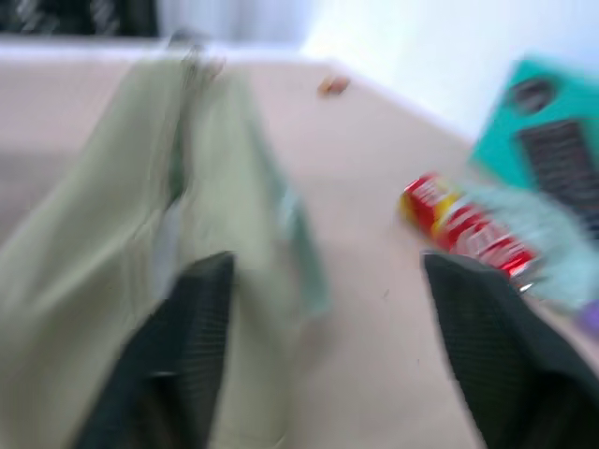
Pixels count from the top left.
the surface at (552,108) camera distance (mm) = 443
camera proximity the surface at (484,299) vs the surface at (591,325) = surface at (484,299)
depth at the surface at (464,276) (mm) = 81
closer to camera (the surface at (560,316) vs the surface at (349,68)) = surface at (560,316)
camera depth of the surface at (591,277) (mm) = 346
